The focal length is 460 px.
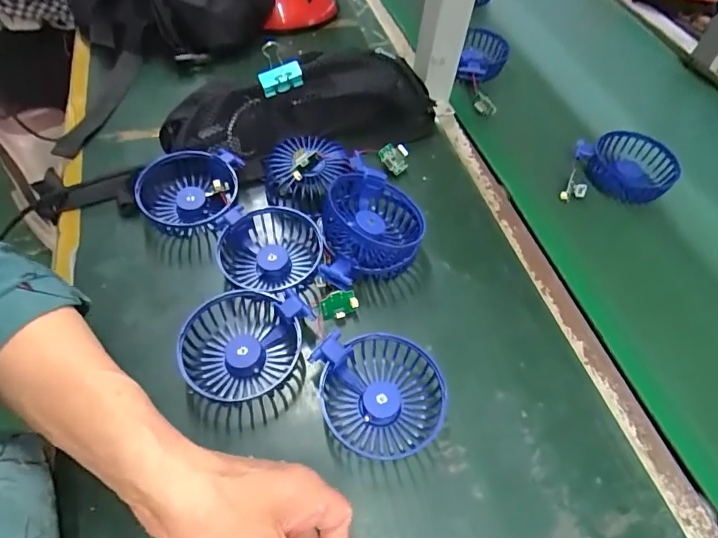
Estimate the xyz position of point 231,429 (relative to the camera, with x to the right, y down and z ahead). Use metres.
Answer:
(-0.095, 0.121, 0.344)

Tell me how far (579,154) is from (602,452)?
0.312 metres

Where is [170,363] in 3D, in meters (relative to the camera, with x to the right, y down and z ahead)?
(-0.144, 0.072, 0.350)

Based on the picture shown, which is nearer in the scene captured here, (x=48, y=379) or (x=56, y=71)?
(x=48, y=379)

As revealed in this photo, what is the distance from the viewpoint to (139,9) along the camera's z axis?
54.1 centimetres

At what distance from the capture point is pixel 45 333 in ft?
0.894

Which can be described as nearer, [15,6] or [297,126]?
[297,126]

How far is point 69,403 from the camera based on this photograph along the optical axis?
10.12 inches

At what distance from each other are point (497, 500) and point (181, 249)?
1.103ft

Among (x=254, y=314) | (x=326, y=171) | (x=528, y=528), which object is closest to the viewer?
(x=528, y=528)

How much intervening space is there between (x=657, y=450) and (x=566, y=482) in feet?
0.255

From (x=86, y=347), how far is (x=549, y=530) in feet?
1.045

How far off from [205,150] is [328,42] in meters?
0.320

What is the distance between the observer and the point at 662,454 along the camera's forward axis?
0.340 meters

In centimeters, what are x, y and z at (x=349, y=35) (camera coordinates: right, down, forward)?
(-1.3, -33.6, 65.8)

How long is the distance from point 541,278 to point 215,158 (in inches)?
13.04

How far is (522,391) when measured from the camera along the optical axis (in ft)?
1.195

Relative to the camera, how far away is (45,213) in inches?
16.90

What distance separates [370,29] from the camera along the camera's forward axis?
65.6cm

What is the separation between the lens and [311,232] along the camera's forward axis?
0.437 m

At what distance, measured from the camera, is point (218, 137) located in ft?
1.525

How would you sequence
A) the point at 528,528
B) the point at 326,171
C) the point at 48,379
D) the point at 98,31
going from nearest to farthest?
the point at 48,379 < the point at 528,528 < the point at 326,171 < the point at 98,31

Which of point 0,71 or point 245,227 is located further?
point 0,71
